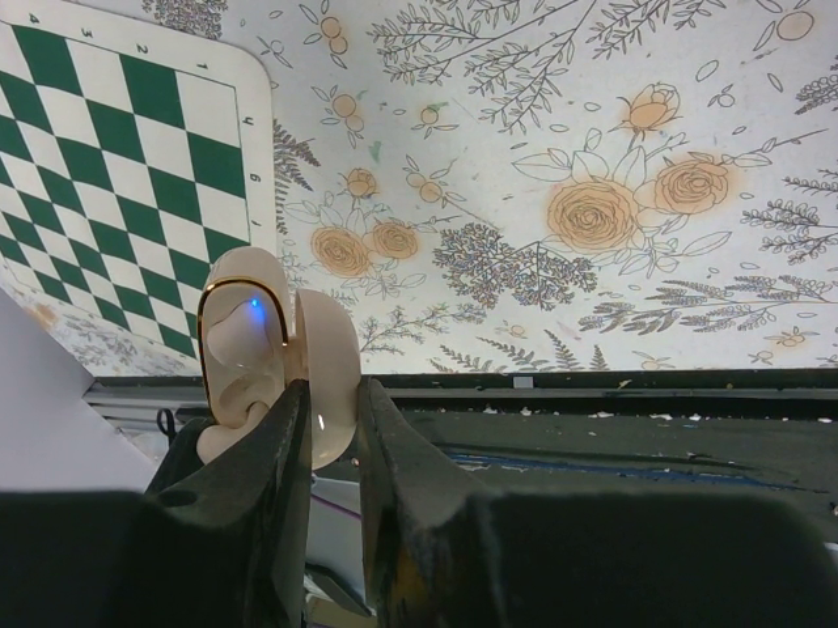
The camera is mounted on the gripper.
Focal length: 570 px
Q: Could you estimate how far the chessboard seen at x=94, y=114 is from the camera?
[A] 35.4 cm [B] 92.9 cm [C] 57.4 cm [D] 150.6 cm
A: [A] 35.4 cm
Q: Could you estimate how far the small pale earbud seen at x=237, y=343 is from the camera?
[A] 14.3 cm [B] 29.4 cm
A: [A] 14.3 cm
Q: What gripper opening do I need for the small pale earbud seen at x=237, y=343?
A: 1.6 cm.
